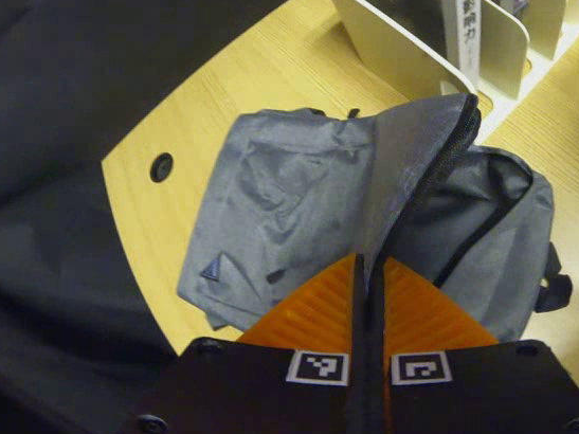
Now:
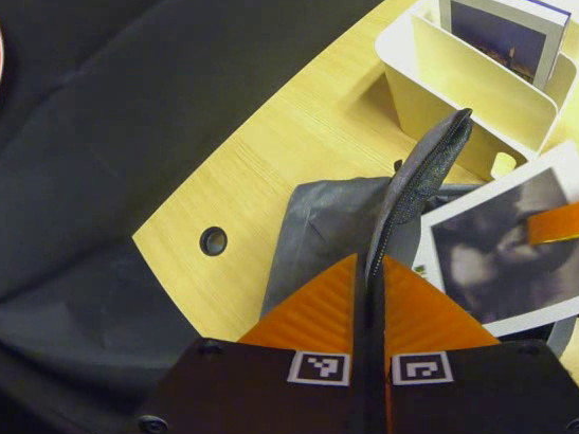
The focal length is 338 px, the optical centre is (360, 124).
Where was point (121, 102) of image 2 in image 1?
[86, 22]
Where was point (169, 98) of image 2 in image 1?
[132, 22]
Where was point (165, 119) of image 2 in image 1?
[129, 42]
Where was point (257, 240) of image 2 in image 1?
[197, 169]
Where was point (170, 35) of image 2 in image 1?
out of view
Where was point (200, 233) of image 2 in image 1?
[153, 159]
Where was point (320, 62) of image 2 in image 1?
[300, 0]
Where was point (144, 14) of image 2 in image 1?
out of view
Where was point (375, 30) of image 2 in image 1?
out of view
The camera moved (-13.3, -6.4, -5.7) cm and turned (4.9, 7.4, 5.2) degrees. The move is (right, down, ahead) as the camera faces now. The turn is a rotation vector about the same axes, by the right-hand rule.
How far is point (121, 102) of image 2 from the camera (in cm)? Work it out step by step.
Match in image 1: (86, 22)
Lens distortion: too large to triangulate
Depth by eye ≈ 35.2 cm
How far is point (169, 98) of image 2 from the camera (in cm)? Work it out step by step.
Match in image 1: (132, 22)
Lens distortion: too large to triangulate
Depth by eye ≈ 41.8 cm
